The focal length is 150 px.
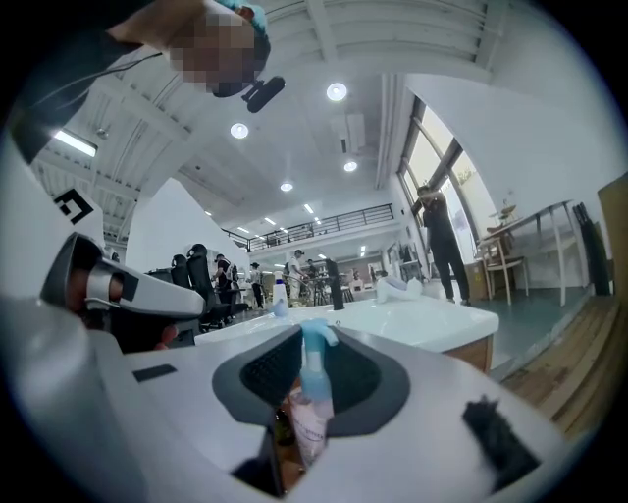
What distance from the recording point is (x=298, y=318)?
1.621 feet

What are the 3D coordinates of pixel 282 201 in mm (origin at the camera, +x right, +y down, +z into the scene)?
(-1966, -2766, 7575)

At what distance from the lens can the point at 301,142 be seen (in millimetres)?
4608

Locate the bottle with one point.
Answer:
(314, 393)

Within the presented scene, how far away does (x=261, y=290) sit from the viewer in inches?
187.21

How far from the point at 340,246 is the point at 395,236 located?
250.0 centimetres

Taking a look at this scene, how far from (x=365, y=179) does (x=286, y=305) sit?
24.315 ft

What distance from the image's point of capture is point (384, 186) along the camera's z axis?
633.4 centimetres

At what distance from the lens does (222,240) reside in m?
4.338

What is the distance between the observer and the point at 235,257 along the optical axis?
4842mm

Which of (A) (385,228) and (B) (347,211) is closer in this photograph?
(A) (385,228)

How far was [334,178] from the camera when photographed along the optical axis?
21.280 feet

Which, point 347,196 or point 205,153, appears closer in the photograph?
point 205,153

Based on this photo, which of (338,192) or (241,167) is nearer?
(241,167)

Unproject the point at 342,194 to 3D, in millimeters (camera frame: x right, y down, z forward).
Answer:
(1212, -2944, 6985)

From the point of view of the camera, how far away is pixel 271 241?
7.453m

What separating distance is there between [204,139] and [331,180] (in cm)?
544.6

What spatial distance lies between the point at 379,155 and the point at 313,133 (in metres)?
2.488
